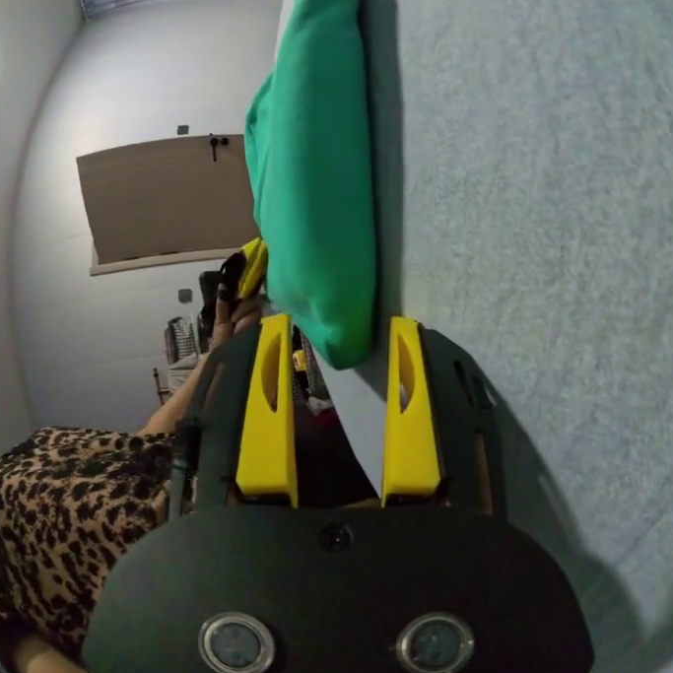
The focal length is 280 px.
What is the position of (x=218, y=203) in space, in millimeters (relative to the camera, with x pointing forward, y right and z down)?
(1771, -866, -961)

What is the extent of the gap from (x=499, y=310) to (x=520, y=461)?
0.064 metres

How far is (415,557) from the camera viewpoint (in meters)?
0.042

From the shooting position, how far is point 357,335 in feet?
0.610

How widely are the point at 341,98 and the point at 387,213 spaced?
85 mm

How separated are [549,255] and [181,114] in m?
2.886

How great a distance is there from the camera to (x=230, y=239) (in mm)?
2003

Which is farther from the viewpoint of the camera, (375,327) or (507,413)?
(375,327)

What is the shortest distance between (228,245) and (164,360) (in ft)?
3.426

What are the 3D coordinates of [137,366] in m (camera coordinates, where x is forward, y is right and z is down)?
(1.891, -1.606, 0.243)

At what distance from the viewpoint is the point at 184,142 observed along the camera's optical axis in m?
1.429

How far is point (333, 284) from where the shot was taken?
173 millimetres

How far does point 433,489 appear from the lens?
2.40 inches

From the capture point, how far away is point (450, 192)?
0.372ft

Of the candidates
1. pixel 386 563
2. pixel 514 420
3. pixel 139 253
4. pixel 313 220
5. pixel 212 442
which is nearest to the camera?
pixel 386 563

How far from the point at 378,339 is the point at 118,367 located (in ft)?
8.030

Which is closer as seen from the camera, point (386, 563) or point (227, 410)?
point (386, 563)

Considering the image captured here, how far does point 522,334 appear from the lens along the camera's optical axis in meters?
0.091

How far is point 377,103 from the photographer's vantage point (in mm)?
152

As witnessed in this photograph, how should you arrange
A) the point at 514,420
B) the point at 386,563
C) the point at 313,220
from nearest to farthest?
1. the point at 386,563
2. the point at 514,420
3. the point at 313,220

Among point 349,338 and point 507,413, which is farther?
point 349,338

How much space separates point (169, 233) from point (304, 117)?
215.4cm

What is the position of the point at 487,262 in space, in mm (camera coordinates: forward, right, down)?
(102, 63, -31)
